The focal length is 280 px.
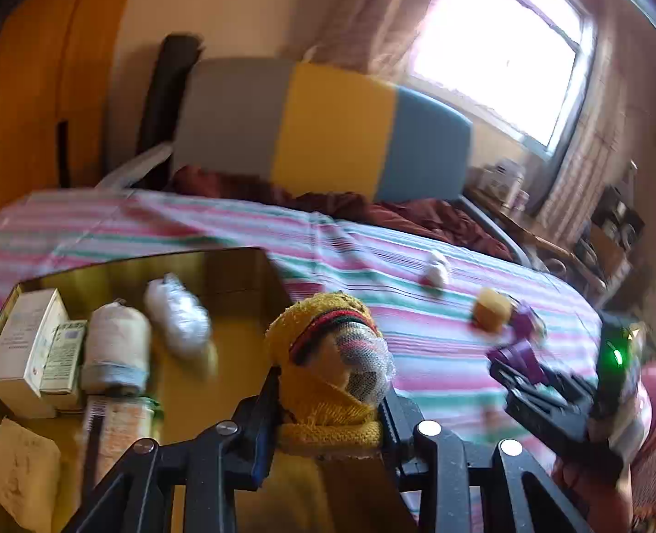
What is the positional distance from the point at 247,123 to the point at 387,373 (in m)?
0.975

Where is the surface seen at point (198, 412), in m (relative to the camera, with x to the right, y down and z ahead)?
(-0.093, 0.101, 0.165)

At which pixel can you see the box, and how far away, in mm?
(237, 263), 258 mm

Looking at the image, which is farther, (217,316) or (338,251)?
(338,251)

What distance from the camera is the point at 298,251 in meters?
0.369

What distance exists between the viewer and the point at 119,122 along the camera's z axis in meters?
0.926

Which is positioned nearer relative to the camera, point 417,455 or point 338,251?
point 417,455

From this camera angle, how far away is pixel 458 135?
97.8 centimetres

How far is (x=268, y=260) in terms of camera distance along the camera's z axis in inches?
9.77

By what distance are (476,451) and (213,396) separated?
18.1 cm

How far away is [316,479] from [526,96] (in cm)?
202.3

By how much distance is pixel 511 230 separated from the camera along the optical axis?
995mm

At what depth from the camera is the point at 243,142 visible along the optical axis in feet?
2.866

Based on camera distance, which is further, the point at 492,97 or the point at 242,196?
the point at 492,97

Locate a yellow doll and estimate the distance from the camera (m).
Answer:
[329, 346], 0.085 m

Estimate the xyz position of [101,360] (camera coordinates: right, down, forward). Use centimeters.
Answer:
(-15.2, 5.8, 13.5)

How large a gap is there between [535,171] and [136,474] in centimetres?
204.6

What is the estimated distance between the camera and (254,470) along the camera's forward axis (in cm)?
5.7

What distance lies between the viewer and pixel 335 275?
34.9 centimetres
